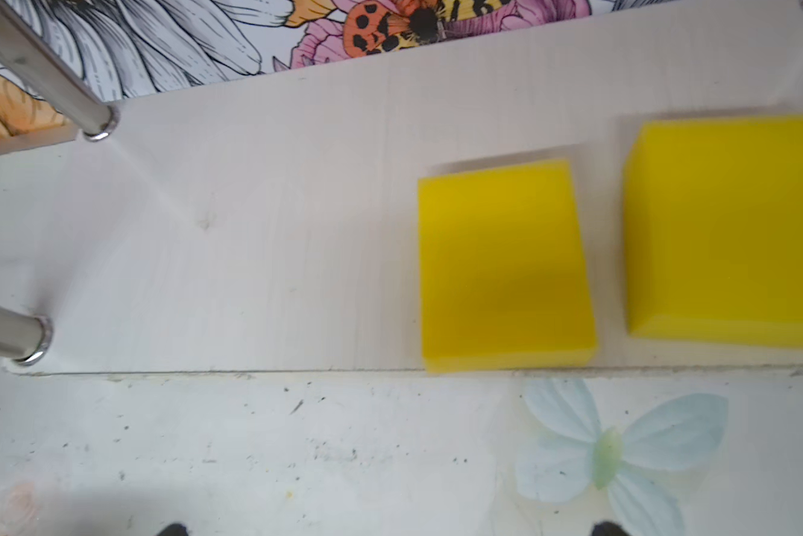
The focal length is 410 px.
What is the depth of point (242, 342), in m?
0.23
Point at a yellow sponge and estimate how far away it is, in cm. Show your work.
Position in the image: (748, 267)
Endpoints: (748, 118), (755, 344)
Size in pixels = √((755 − 748)² + (344 − 118)²) = 226 px
Actual size ≈ 9.0 cm
Depth = focal length × actual size / size in pixels = 410 × 9.0 / 226 = 16.3 cm
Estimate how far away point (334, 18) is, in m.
0.35
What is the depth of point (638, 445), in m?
0.23
